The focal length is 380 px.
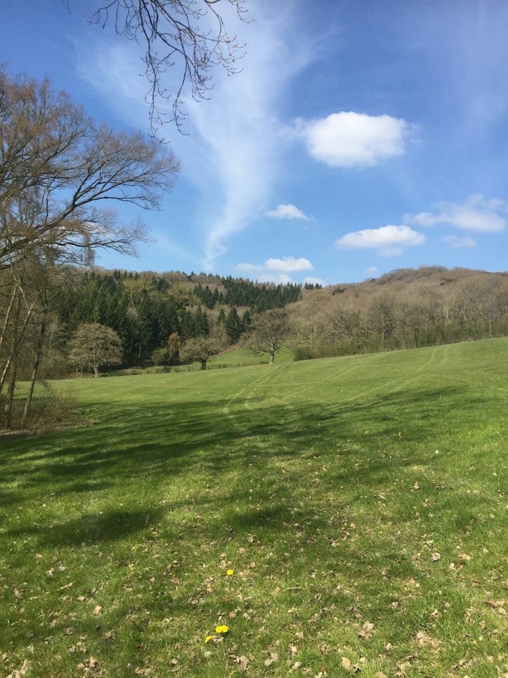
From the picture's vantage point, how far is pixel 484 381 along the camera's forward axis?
24.0 metres

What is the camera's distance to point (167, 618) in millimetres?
4453

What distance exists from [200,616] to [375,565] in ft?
7.70

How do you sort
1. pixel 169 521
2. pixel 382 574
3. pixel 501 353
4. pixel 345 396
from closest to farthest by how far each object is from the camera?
1. pixel 382 574
2. pixel 169 521
3. pixel 345 396
4. pixel 501 353

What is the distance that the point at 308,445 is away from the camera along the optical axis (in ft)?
38.3

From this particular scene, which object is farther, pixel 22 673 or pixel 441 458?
pixel 441 458

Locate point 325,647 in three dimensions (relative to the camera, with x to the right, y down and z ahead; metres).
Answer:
(0.72, 3.10, 3.82)

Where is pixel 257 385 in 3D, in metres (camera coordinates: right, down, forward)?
(0.39, 4.74, 38.97)

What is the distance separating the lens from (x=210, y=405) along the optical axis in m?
26.0

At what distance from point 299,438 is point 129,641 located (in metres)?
9.15

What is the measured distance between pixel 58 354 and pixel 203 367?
106ft

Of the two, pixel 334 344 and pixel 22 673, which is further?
pixel 334 344

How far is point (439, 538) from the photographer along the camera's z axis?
549cm

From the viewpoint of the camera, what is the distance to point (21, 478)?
31.6 feet

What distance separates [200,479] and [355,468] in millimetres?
3669

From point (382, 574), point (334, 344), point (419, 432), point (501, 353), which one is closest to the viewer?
point (382, 574)

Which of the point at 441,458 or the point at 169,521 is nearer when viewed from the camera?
the point at 169,521

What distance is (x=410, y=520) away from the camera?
243 inches

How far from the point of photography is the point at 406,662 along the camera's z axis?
3.55 metres

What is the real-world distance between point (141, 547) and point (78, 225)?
11.8 metres

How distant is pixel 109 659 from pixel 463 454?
323 inches

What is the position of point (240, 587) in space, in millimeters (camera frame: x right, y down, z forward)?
(-182, 3226, 4949)

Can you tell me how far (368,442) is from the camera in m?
11.3
